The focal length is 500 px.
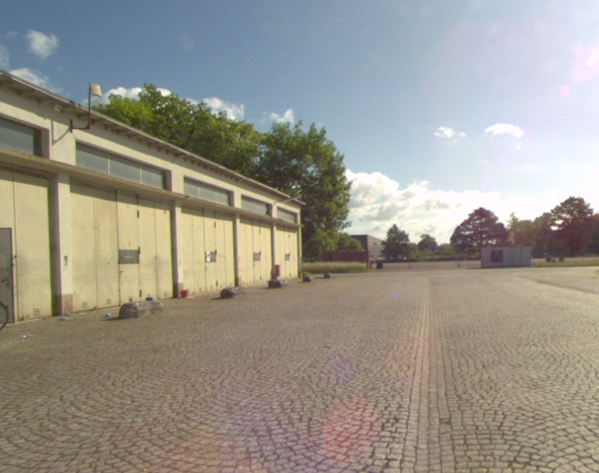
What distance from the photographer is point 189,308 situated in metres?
17.7

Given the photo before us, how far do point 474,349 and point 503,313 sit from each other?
15.4 feet

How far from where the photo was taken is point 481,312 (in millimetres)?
12652

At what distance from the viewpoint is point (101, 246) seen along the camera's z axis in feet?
54.6

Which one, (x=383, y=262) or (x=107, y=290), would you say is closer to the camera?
(x=107, y=290)

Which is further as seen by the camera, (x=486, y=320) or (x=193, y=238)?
(x=193, y=238)

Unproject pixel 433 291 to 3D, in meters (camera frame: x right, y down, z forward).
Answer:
(6.29, 2.54, 22.29)

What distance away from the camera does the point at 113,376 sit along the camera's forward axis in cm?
771

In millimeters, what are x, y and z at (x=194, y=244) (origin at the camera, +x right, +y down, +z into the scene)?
(-3946, 404, 22182)

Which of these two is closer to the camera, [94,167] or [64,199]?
[64,199]

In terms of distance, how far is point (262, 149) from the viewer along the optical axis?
42.2m

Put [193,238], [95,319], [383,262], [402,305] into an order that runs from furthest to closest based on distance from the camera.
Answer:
[383,262] → [193,238] → [402,305] → [95,319]

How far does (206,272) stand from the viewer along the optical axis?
911 inches

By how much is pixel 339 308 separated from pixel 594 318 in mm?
7677

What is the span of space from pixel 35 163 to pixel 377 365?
1023 cm

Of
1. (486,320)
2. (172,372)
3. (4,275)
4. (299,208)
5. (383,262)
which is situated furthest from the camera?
(383,262)

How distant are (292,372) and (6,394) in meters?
3.38

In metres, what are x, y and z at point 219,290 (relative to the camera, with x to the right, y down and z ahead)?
(-3.27, 2.49, 24.15)

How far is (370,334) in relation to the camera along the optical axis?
10323mm

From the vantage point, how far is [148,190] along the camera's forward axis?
60.0ft

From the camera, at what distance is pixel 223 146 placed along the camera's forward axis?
38995 millimetres

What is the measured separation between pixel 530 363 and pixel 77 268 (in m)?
12.8

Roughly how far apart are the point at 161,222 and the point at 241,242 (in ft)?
23.8
